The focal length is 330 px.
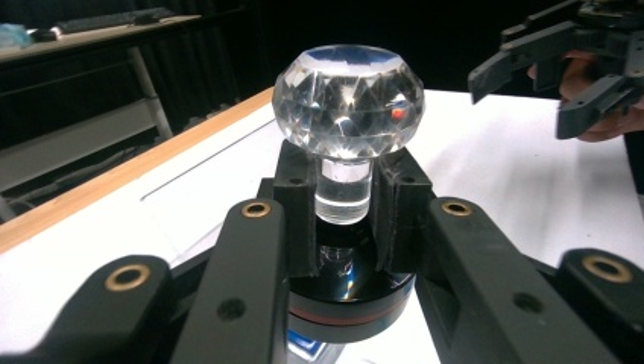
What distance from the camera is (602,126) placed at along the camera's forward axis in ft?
0.832

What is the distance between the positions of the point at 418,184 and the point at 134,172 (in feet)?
1.496

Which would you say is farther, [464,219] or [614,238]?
[614,238]

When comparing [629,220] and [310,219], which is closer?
[310,219]

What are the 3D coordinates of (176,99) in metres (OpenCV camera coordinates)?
(-0.837, -0.479, 1.907)

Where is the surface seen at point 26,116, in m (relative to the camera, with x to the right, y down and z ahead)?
(-1.169, -0.261, 1.296)

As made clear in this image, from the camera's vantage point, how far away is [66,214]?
1.226 feet

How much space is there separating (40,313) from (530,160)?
47.2 cm

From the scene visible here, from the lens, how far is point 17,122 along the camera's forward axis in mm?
1279

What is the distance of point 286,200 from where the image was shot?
3.34 inches

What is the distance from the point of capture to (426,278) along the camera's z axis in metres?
0.084

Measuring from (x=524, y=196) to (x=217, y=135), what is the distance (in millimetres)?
394

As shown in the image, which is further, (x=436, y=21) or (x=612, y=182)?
(x=436, y=21)

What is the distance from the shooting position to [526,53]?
0.249 meters

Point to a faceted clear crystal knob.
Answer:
(348, 103)

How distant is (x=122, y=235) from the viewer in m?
0.314

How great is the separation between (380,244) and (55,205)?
0.452 m

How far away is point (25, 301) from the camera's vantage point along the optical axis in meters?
0.259
